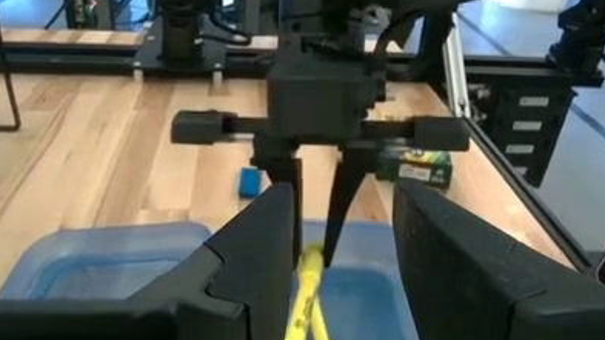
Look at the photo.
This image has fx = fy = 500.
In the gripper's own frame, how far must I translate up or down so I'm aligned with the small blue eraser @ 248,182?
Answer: It's 6.6 in down in the gripper's frame.
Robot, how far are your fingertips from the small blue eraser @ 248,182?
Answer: About 14.8 in straight-line.
